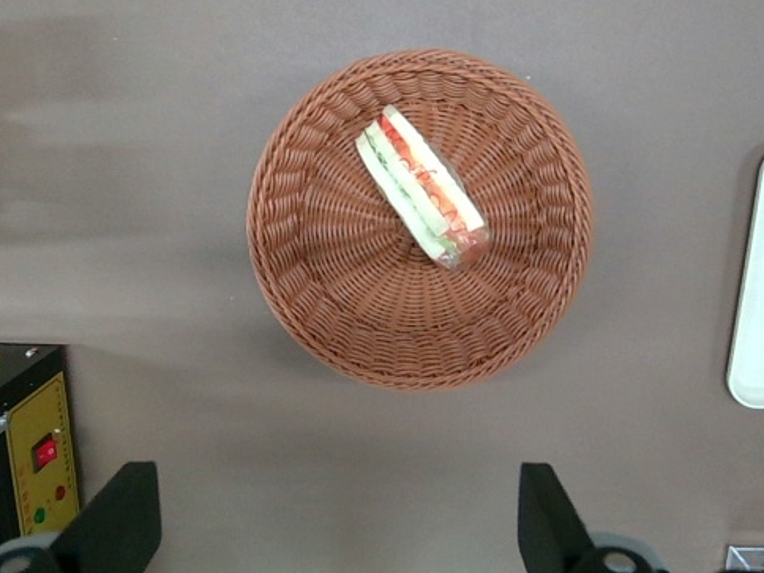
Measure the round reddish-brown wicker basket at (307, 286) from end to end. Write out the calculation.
Real size ≈ 29.0 cm
Endpoints: (247, 220), (591, 220)
Size in pixels = 591 - 247 = 344 px
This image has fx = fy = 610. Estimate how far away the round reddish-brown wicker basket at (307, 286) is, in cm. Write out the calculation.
Distance from the camera = focal length · real size / size in pixels = 610 · 29.0 / 344 = 51.4 cm
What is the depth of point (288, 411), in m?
0.623
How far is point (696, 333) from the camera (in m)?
0.599
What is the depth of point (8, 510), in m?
0.519
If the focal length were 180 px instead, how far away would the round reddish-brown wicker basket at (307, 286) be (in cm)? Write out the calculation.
Distance from the camera = focal length · real size / size in pixels = 180 · 29.0 / 344 = 15.2 cm
